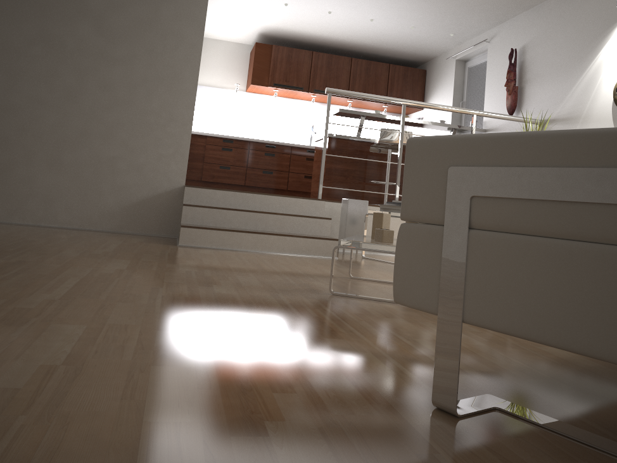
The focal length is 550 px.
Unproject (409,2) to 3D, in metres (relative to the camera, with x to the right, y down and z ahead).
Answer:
(1.16, -2.60, 6.00)

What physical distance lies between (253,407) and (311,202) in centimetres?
376

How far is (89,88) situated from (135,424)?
420 centimetres

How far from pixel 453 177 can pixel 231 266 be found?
7.17 feet

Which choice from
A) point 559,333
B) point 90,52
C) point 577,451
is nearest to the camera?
point 559,333

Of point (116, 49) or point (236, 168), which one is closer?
point (116, 49)

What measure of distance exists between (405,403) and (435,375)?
9cm

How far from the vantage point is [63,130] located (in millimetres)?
4561

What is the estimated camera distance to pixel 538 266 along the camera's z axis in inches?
40.8

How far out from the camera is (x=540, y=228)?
104 centimetres

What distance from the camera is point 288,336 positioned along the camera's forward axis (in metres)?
1.72

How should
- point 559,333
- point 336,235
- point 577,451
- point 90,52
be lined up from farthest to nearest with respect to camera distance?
point 336,235
point 90,52
point 577,451
point 559,333

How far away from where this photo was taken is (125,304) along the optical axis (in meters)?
1.93

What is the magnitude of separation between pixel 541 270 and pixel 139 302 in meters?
1.39

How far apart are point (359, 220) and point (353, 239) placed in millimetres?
2183

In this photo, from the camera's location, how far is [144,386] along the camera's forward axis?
1.17 meters

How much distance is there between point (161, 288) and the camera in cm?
230

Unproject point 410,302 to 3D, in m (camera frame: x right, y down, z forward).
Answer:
(0.23, 0.15, 1.28)

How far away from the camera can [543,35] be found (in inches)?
222

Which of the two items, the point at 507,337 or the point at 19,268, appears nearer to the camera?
the point at 507,337

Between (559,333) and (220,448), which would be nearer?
(220,448)

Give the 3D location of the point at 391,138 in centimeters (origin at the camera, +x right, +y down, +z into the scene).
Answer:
(91, -100, 594)

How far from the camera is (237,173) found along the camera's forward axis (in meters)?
7.86
